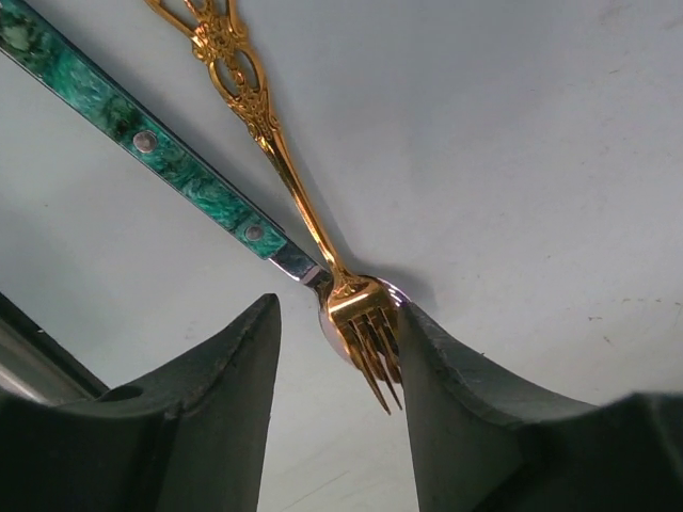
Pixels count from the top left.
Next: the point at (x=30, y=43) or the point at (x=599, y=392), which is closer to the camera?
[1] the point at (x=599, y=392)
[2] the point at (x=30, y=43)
2
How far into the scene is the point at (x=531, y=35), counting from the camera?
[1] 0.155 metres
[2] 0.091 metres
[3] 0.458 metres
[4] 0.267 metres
1
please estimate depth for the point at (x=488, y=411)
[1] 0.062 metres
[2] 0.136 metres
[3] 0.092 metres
1
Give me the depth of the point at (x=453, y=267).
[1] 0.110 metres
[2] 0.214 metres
2
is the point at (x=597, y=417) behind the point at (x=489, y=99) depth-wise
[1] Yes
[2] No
2
